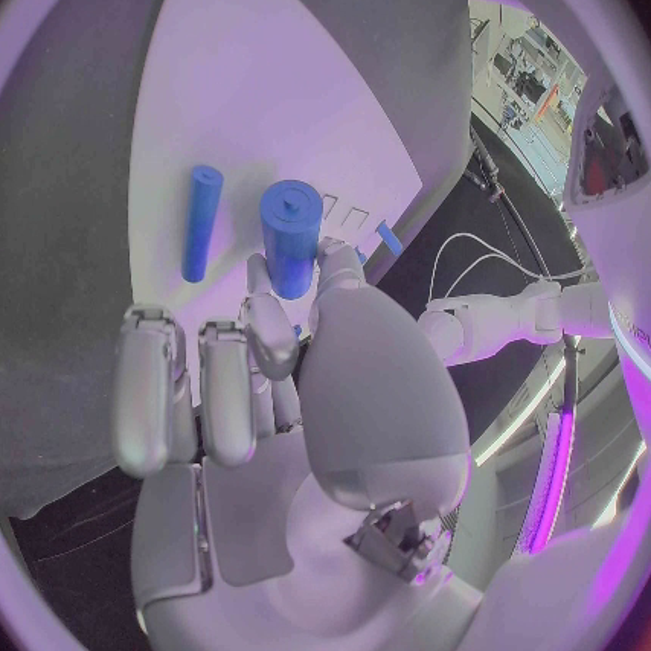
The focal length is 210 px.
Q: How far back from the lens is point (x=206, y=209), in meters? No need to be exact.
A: About 0.07m.
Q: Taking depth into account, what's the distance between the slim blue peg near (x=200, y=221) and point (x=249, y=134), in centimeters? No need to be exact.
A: About 4cm.
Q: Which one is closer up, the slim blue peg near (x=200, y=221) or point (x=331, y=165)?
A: The slim blue peg near (x=200, y=221).
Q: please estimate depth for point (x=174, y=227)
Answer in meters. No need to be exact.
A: About 0.08m.
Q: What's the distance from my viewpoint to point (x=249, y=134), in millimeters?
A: About 76mm.
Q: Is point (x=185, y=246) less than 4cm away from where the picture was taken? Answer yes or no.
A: No.
